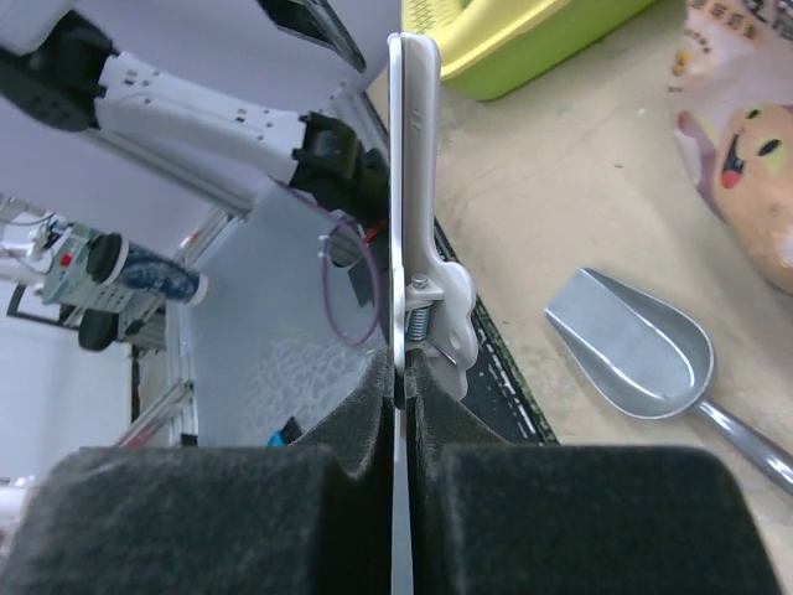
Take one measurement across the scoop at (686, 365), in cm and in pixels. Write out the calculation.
Actual span ~ 6.6 cm
Edges: (660, 418), (703, 332)
Apparent span = sqrt((703 - 660)**2 + (418 - 332)**2) = 96 px
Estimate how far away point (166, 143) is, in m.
0.788
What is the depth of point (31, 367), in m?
2.763
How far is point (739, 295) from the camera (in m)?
0.351
